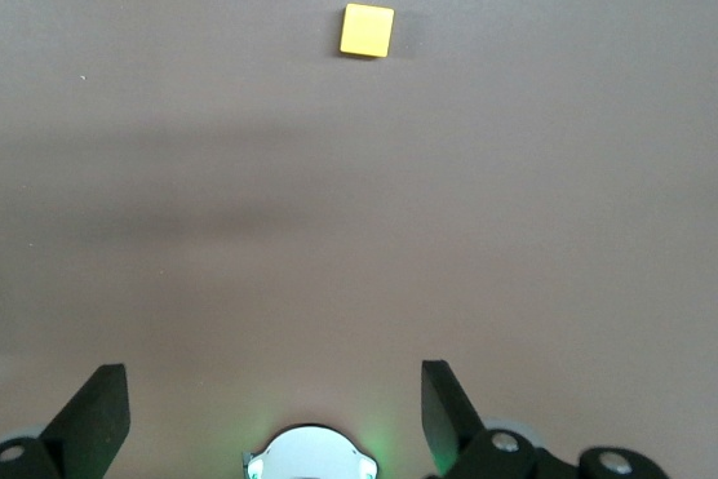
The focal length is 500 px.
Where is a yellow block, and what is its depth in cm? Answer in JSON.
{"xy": [366, 27], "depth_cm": 53.1}
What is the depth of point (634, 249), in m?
0.634
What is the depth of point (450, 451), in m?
0.121
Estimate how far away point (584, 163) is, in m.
0.606
